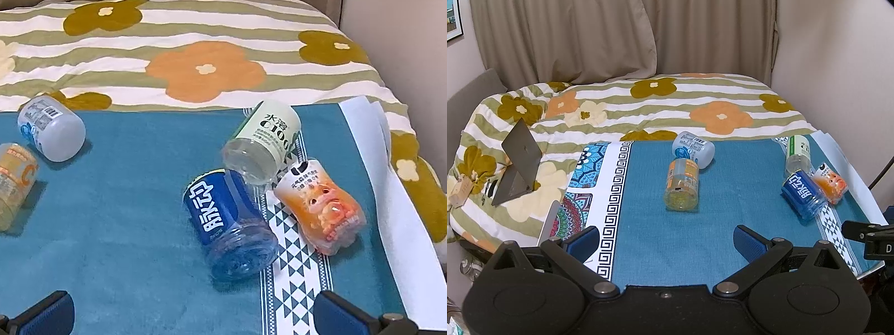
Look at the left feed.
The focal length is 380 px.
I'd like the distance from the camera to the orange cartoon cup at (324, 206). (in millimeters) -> 323 millimeters
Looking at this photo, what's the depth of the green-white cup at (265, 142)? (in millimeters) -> 367 millimeters
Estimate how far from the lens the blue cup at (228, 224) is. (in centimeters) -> 30.2 centimeters
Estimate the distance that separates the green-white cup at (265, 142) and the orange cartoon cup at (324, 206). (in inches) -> 3.5 inches
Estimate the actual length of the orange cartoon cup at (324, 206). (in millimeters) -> 94 millimeters
